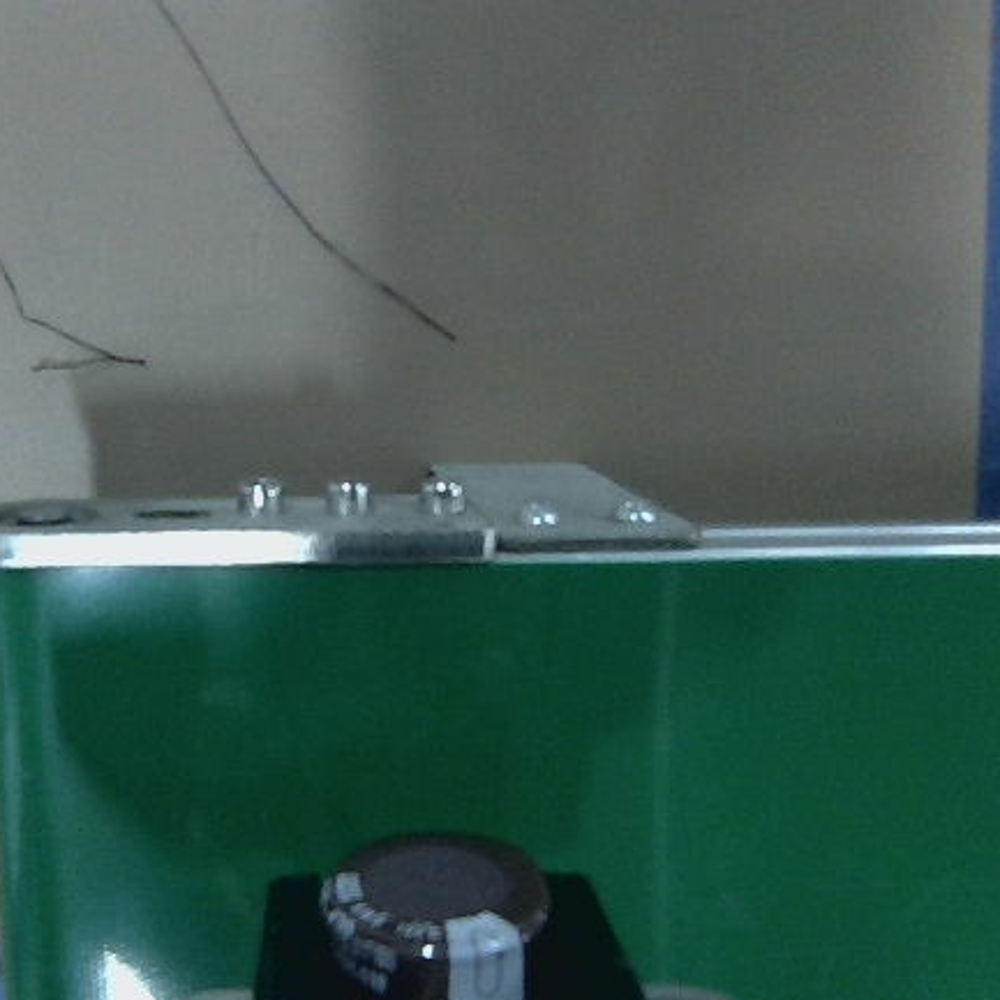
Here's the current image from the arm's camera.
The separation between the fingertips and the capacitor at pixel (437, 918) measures 0.042 m.
